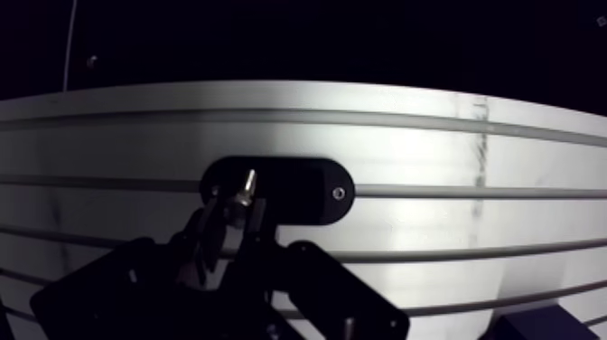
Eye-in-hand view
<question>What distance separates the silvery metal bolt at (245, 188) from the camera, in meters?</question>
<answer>I'd estimate 0.190 m.</answer>
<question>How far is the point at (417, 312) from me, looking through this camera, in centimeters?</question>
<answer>It's roughly 26.0 cm from the lens.</answer>
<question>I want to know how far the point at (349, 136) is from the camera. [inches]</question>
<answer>Roughly 9.1 in from the viewpoint.</answer>
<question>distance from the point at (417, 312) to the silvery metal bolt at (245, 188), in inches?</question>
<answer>About 7.1 in.</answer>
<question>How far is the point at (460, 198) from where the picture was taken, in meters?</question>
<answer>Around 0.241 m.</answer>
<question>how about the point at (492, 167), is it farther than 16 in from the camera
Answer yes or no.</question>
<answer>No.</answer>
